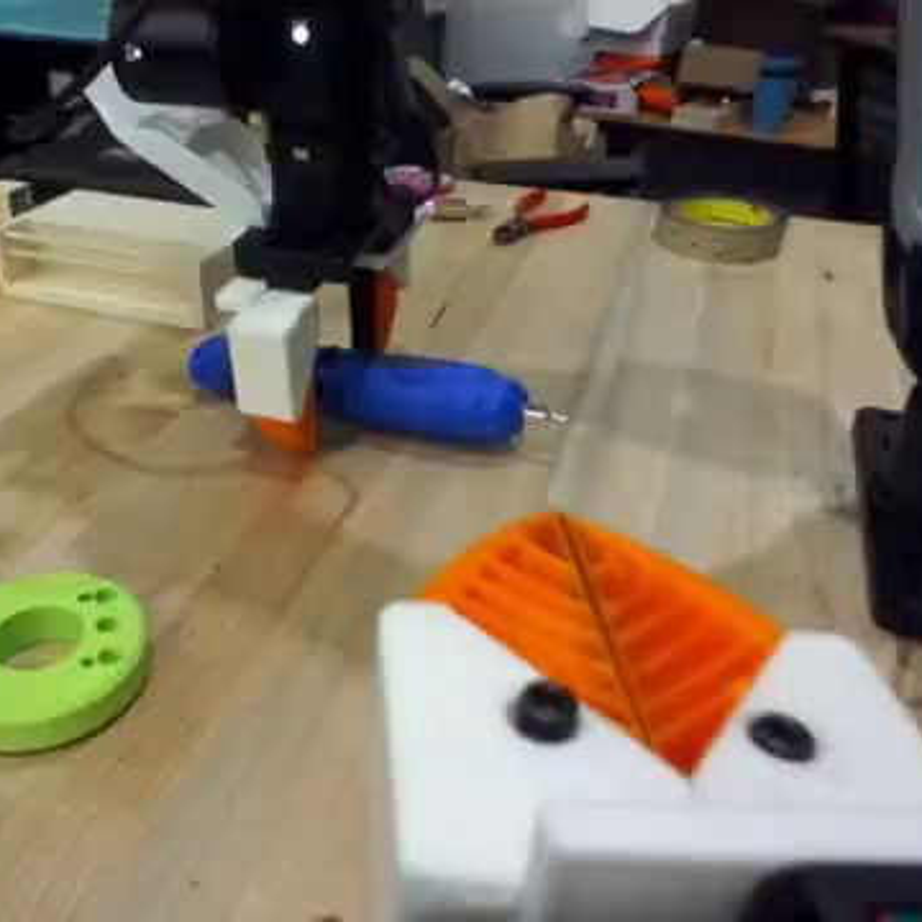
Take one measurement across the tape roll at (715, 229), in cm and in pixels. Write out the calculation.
True size ≈ 10.1 cm
Edges: (659, 217), (782, 242)
Apparent size = √((782 - 659)² + (242 - 217)²) = 126 px
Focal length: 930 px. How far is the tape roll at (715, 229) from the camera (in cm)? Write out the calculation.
Depth = focal length × true size / apparent size = 930 × 10.1 / 126 = 74.5 cm
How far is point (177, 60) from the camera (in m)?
0.409
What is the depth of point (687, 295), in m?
0.716
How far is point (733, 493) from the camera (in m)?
0.497
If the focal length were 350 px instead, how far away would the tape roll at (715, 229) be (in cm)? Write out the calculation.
Depth = focal length × true size / apparent size = 350 × 10.1 / 126 = 28.1 cm
